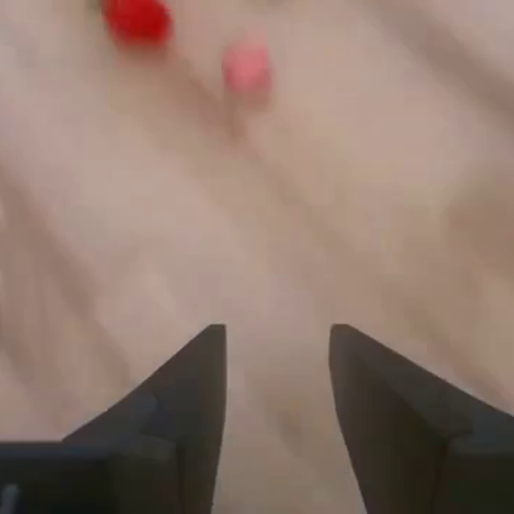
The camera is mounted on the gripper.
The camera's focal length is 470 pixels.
**Report the distance the red strawberry located at (x=144, y=26) lies ahead of the fingertips along the gripper's heading.**
That'd be 0.221 m.

**Would you say the red strawberry located at (x=144, y=26) is left or right of the gripper?**
From what I can see, left.

